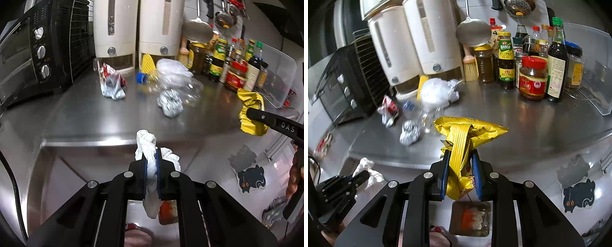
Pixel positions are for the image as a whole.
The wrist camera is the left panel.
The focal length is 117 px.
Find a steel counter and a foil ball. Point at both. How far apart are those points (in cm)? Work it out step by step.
Steel counter: at (85, 112), depth ≈ 22.2 cm
Foil ball: at (168, 102), depth ≈ 21.8 cm
Difference in the image plane ≈ 17.5 cm
Depth difference = 22.2 − 21.8 = 0.4 cm
Total distance = √(difference in the image plane² + depth difference²) = √(17.5² + 0.4²) = 17.5 cm
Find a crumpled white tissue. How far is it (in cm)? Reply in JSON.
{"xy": [150, 149], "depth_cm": 10.9}
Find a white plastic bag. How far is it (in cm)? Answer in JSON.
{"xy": [172, 70], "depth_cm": 28.9}
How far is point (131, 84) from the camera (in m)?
0.325
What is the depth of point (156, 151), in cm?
11.0
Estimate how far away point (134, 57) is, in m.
0.402
